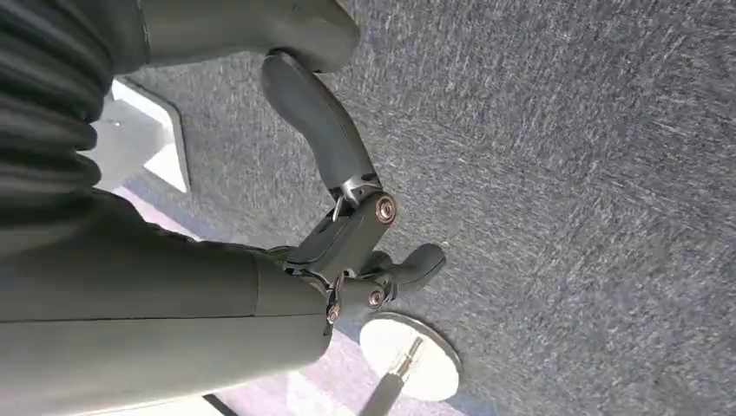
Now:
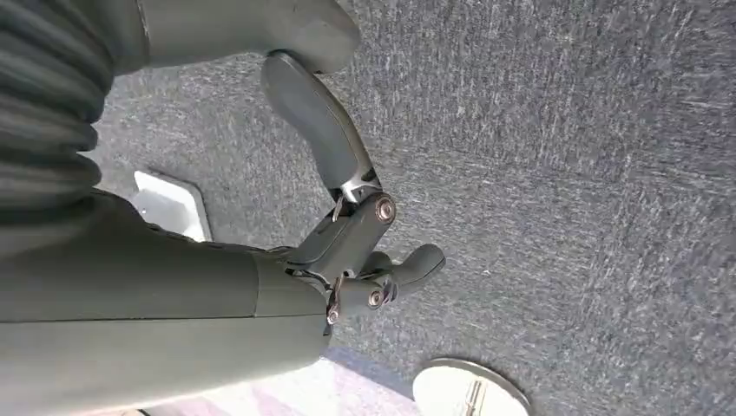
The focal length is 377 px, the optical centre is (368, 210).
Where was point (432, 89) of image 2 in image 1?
[427, 59]
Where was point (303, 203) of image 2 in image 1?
[282, 145]
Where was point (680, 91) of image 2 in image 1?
[655, 112]
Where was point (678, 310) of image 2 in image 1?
[603, 306]
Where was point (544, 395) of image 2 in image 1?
[474, 358]
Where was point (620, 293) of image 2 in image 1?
[558, 283]
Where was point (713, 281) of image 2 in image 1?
[638, 286]
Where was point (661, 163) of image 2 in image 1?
[621, 175]
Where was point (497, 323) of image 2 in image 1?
[446, 290]
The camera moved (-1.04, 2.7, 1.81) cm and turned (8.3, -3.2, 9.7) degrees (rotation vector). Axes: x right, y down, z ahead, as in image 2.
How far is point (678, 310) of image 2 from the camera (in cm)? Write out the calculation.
In image 1: (603, 306)
Lens distortion: small
Without the rotation = (603, 306) rotated by (-8.3, 3.2, -9.7) degrees = (663, 324)
Parallax in x = 663 - 678 = -15 px
Pixels from centre = 663 - 368 = 295 px
Depth = (focal length * move right - pixels from centre * move ahead) / parallax = (377 * (-1.04) - 295 * 1.81) / (-15) = (-392.08 - 533.95) / (-15) = -926.03 / (-15) = 61.7 cm
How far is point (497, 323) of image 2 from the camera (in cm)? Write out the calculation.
In image 1: (446, 290)
Lens distortion: small
Without the rotation = (446, 290) rotated by (-8.3, 3.2, -9.7) degrees = (490, 333)
Parallax in y = 333 - 323 = 10 px
Pixels from centre = 333 - 210 = 123 px
Depth = (focal length * move down - pixels from centre * move ahead) / parallax = (377 * 2.7 - 123 * 1.81) / 10 = (1017.9 - 222.63) / 10 = 795.27 / 10 = 79.5 cm
